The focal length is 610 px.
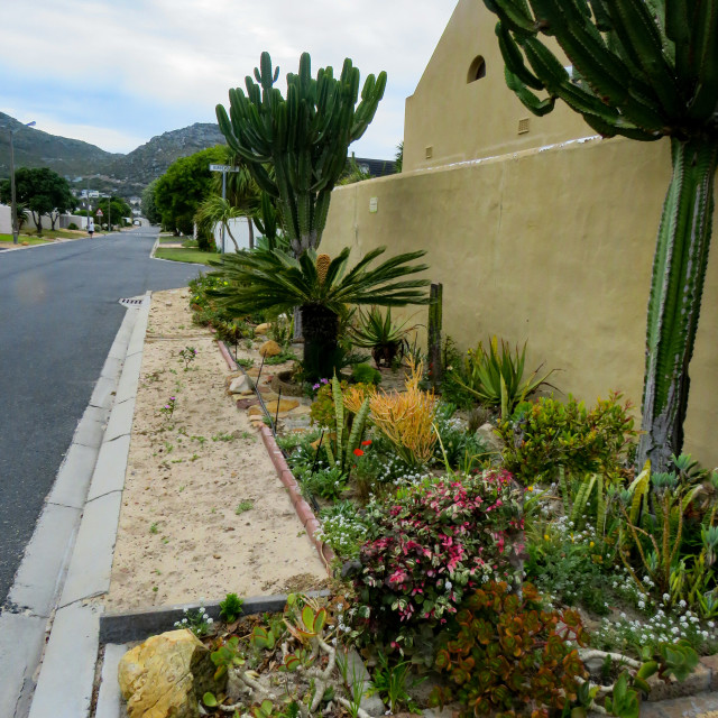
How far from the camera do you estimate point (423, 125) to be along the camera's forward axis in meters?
10.7

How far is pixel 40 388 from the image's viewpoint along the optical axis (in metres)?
6.89

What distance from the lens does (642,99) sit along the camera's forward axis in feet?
11.2

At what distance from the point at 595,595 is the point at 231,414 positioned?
3921 millimetres

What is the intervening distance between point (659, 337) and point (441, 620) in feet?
6.92

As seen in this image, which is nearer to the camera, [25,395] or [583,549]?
[583,549]

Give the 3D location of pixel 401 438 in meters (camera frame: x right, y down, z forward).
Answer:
(0.31, 0.58, 4.48)

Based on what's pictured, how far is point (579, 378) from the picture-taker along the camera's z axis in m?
5.22

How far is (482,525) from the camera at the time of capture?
9.30 ft

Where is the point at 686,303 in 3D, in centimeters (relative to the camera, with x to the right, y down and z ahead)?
(185, -31, 346)

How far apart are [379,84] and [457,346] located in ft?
12.3

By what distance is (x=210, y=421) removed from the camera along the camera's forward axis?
5.86 metres

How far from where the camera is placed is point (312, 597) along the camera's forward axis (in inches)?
122

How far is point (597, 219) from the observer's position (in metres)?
4.91

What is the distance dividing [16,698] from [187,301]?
11104 millimetres

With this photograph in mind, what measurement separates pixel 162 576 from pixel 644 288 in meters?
3.79

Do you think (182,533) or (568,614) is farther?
(182,533)

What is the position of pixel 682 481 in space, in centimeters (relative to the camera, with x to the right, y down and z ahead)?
(194, 74, 366)

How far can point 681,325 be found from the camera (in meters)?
3.48

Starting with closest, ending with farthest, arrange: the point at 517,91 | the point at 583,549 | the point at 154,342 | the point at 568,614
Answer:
the point at 568,614 → the point at 583,549 → the point at 517,91 → the point at 154,342

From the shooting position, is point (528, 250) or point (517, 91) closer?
point (517, 91)

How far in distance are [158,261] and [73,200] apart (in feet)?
121

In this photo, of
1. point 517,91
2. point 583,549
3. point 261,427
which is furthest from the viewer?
point 261,427
